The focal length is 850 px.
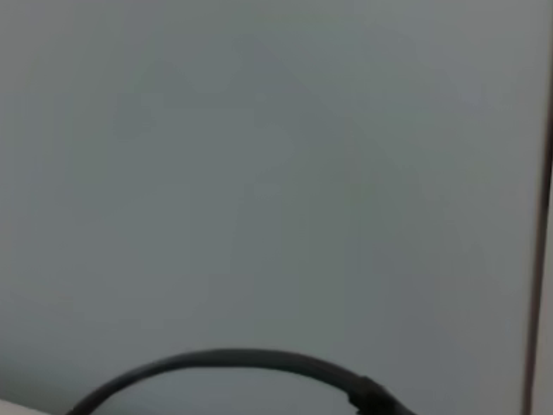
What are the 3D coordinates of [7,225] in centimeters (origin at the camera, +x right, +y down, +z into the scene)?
(-18.3, 1.2, 58.3)

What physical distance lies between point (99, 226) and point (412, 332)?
0.214 m

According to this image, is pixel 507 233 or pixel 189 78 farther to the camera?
pixel 189 78

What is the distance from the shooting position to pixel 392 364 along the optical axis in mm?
460

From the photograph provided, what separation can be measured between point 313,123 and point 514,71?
0.110 meters

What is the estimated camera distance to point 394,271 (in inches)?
17.83

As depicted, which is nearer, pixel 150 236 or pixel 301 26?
pixel 301 26

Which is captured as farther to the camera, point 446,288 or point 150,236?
point 150,236

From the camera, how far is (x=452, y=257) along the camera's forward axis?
43.7 cm

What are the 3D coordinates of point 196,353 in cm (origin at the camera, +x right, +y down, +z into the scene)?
(-4.8, 8.8, 52.0)

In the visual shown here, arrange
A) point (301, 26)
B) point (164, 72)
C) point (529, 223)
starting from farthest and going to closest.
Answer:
point (164, 72), point (301, 26), point (529, 223)

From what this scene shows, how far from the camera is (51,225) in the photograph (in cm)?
56.6

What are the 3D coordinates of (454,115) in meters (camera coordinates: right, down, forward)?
(0.089, -0.046, 0.426)

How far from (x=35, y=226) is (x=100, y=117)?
0.093 m

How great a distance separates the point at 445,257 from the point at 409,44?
0.361 ft

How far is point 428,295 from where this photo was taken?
0.446 metres

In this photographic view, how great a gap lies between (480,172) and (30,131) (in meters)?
0.301

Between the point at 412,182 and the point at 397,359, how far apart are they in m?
0.095

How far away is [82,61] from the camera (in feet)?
1.766

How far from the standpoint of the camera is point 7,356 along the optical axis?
0.597 m

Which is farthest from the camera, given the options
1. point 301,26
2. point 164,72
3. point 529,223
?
point 164,72

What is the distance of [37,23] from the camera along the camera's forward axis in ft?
1.810

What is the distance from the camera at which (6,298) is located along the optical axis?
591 mm
